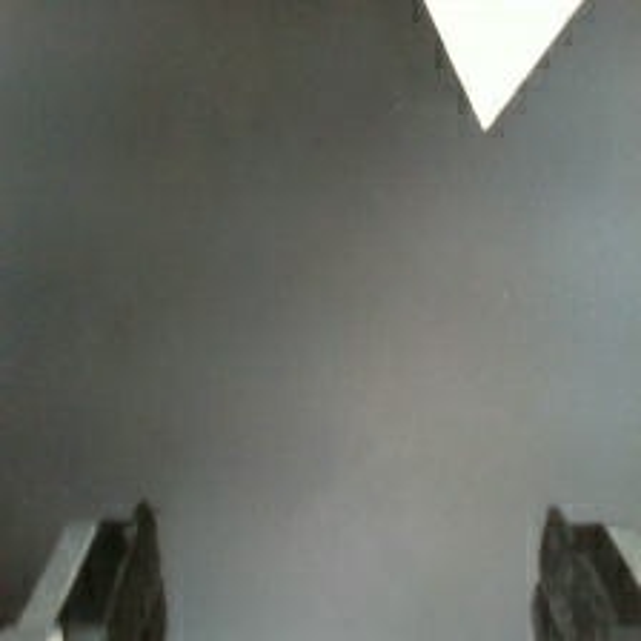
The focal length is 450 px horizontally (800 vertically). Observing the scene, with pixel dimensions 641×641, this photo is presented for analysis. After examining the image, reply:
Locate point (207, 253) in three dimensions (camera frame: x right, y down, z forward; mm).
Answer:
(-49, -15, 188)

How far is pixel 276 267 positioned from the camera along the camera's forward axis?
7.22 inches

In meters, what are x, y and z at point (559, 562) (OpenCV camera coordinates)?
(0.040, 0.024, 0.078)

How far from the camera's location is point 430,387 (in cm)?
18.2

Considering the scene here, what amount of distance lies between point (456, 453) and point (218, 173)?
116mm

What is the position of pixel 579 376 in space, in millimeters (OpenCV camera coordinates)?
(95, 13, 170)

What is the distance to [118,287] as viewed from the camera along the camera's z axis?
0.199 m

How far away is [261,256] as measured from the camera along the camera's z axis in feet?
0.603

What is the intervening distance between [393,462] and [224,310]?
81 millimetres

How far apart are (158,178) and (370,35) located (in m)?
0.091

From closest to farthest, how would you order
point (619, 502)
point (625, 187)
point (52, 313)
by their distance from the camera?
point (625, 187) → point (619, 502) → point (52, 313)

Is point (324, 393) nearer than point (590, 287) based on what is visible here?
No

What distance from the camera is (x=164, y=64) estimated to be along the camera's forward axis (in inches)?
6.86

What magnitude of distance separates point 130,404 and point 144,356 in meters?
0.018

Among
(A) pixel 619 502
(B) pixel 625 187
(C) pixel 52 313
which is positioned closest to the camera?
(B) pixel 625 187

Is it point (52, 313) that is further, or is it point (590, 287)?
point (52, 313)

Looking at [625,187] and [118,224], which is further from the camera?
[118,224]

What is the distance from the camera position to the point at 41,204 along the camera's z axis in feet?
0.648

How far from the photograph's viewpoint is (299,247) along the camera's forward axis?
0.180m

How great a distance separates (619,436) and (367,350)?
9.7 cm

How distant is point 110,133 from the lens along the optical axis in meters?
0.184

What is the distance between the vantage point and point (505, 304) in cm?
17.0
